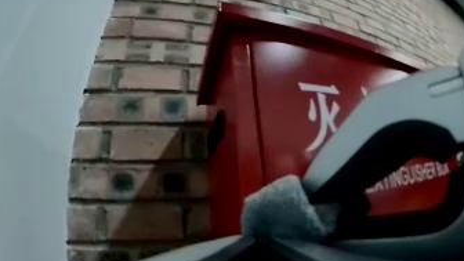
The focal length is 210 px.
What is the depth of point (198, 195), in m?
0.305
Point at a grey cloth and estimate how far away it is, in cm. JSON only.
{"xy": [281, 209], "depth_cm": 9.4}
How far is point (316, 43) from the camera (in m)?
0.196
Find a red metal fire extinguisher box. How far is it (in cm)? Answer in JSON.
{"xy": [281, 82], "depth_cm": 16.4}
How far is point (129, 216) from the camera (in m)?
0.265
